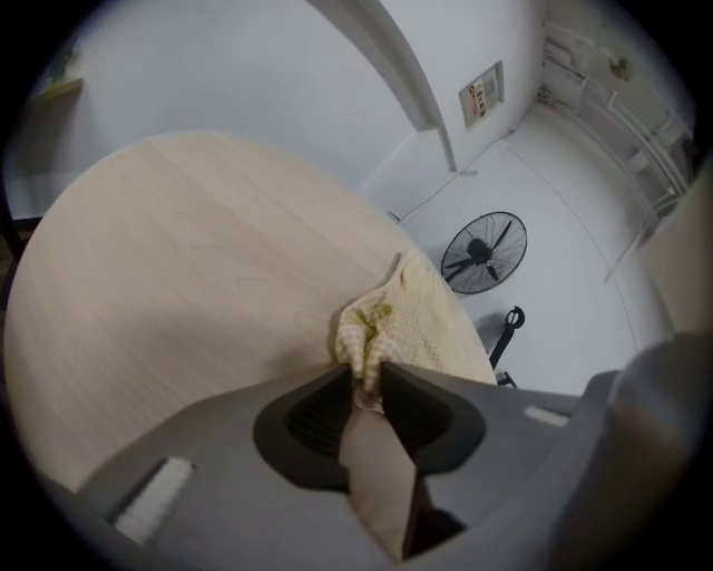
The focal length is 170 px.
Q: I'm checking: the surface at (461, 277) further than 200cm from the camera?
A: no
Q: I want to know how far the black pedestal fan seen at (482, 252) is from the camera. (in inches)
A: 43.4in
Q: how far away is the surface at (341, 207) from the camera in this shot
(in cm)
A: 35.2cm
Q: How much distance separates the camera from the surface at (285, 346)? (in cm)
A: 10.0cm
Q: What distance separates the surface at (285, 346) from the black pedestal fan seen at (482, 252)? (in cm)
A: 142.8cm
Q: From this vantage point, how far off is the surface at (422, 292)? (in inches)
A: 10.4in
